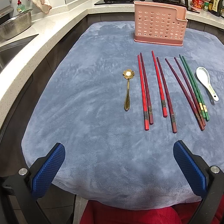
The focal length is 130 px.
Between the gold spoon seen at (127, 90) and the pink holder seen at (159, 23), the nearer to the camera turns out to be the gold spoon.
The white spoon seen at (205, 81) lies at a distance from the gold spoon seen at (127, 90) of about 21.6 cm.
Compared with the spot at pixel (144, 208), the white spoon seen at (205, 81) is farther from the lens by 8.6 cm.
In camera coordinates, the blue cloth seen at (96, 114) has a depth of 27.3 cm.
